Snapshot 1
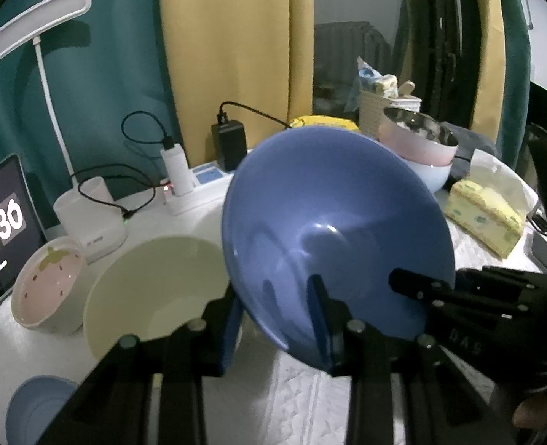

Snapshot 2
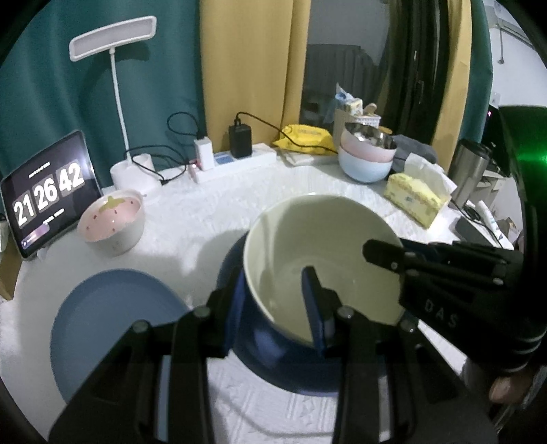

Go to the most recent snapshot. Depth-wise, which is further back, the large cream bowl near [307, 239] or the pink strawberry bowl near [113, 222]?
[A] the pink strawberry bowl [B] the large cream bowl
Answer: [A] the pink strawberry bowl
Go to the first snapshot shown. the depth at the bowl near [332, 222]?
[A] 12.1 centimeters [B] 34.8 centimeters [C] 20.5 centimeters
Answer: [C] 20.5 centimeters
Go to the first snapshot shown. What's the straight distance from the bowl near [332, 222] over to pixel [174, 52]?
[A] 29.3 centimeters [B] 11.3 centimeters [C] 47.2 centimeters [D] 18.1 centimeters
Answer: [A] 29.3 centimeters
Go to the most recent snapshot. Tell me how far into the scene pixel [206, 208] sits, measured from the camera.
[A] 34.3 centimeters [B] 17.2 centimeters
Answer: [A] 34.3 centimeters
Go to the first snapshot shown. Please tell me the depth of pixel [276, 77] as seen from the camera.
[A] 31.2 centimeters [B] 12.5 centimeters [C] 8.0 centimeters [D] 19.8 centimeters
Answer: [A] 31.2 centimeters
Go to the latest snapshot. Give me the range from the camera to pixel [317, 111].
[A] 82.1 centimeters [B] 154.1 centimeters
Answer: [A] 82.1 centimeters
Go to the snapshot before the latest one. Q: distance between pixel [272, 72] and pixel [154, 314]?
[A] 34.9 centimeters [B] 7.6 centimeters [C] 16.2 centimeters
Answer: [A] 34.9 centimeters
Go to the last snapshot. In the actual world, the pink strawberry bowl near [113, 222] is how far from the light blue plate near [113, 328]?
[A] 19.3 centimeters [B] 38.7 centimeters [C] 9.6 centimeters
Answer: [A] 19.3 centimeters
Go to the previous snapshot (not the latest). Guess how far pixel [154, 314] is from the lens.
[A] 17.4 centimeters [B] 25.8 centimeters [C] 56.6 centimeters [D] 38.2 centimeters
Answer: [A] 17.4 centimeters
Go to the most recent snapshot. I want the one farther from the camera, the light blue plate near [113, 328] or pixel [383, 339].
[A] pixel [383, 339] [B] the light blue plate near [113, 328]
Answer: [B] the light blue plate near [113, 328]
